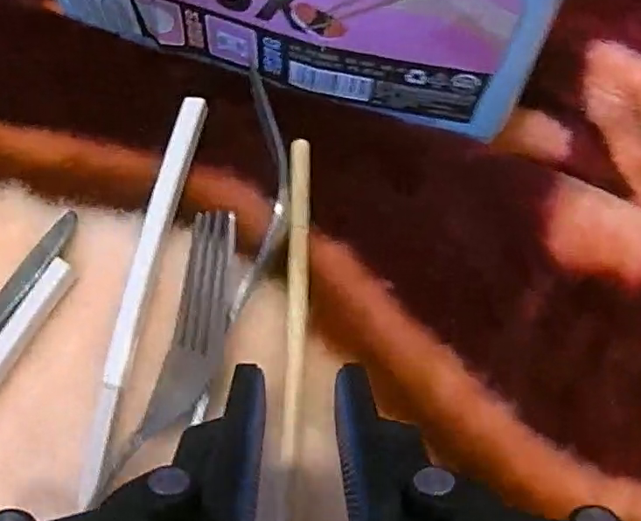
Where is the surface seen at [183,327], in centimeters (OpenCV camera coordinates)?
(-3.5, 1.7, 13.4)

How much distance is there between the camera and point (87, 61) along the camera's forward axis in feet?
0.565

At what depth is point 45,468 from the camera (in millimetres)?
119

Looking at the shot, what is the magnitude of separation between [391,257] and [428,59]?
0.189 feet

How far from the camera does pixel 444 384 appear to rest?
13.4cm

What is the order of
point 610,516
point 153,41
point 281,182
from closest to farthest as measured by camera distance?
point 610,516 → point 281,182 → point 153,41

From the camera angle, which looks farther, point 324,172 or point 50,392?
point 324,172

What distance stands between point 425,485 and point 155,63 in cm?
16.0

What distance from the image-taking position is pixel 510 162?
0.163m

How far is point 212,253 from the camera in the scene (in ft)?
0.455

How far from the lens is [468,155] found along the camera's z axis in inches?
6.41

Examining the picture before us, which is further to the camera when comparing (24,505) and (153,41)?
(153,41)

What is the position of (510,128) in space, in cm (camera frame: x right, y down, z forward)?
(7.2, -4.9, 19.0)

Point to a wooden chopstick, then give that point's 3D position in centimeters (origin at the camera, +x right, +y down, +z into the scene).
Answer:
[296,267], at (-0.6, 0.2, 14.0)

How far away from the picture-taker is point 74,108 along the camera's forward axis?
162 millimetres

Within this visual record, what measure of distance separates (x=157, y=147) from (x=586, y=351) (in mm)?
141

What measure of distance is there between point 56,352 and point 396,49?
0.126 metres

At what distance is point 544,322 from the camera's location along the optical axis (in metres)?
0.142
